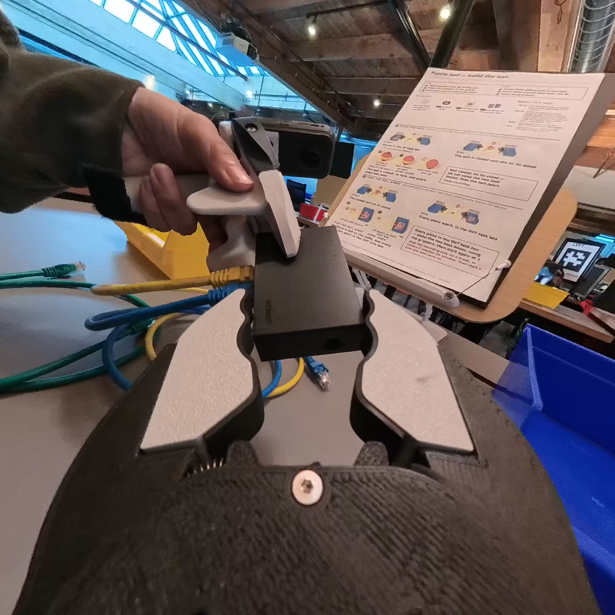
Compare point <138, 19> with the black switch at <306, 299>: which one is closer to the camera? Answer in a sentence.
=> Comparing point <138, 19> with the black switch at <306, 299>, the nearer to the camera is the black switch at <306, 299>.
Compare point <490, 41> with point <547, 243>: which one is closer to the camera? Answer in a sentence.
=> Comparing point <490, 41> with point <547, 243>, the nearer to the camera is point <547, 243>.
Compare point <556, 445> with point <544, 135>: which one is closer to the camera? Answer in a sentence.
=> Comparing point <556, 445> with point <544, 135>, the nearer to the camera is point <556, 445>.
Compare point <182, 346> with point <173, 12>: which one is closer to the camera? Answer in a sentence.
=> Comparing point <182, 346> with point <173, 12>, the nearer to the camera is point <182, 346>.
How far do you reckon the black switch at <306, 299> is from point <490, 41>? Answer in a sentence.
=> distance from the black switch at <306, 299> to point <490, 41> is roughly 5283mm
